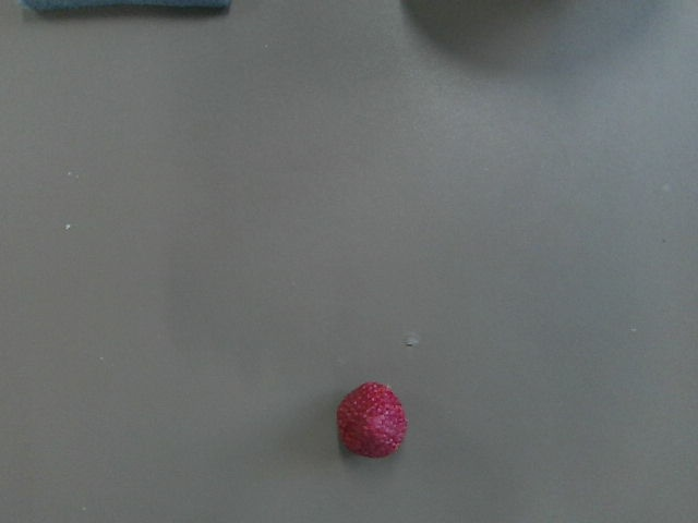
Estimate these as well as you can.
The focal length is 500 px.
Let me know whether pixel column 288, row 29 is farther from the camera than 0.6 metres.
No
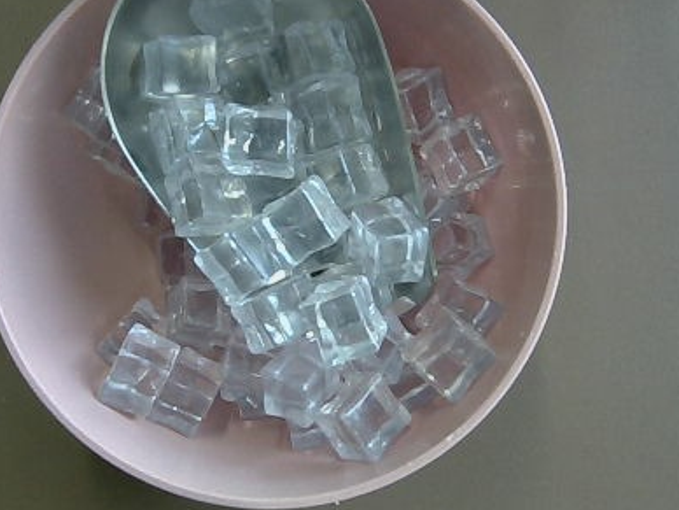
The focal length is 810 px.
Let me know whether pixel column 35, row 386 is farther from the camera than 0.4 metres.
No
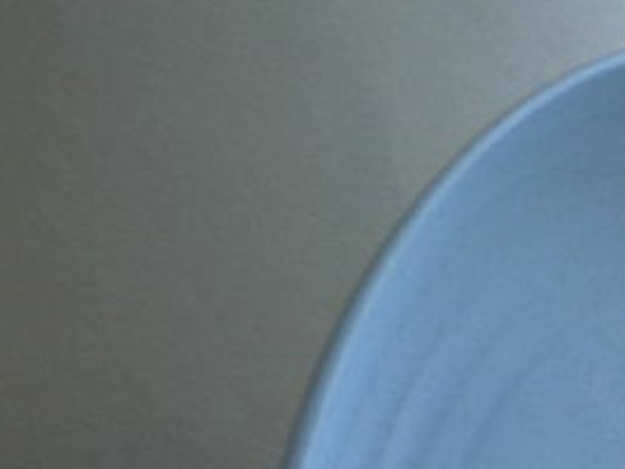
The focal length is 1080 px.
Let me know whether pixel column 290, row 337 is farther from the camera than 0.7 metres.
No
